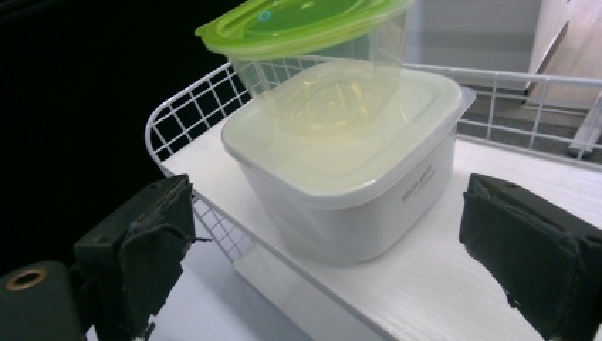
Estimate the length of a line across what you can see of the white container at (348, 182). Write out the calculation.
True size ≈ 12.3 cm
Edges: (255, 193), (453, 146)
Size in the image = √((453 − 255)² + (193 − 146)²) = 204 px
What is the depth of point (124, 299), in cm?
6.4
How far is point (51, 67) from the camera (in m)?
0.859
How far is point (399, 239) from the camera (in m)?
0.180
